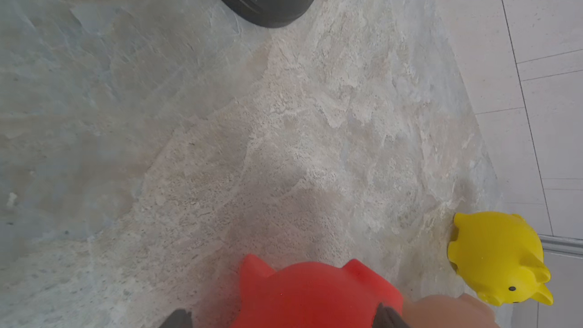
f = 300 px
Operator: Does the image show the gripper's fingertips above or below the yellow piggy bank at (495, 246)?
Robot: Below
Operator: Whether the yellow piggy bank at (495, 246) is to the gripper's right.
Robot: Yep
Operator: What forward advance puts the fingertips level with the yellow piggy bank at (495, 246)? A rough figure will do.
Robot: 23 cm
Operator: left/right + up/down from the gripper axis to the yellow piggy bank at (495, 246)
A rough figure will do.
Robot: 27 cm right and 20 cm down
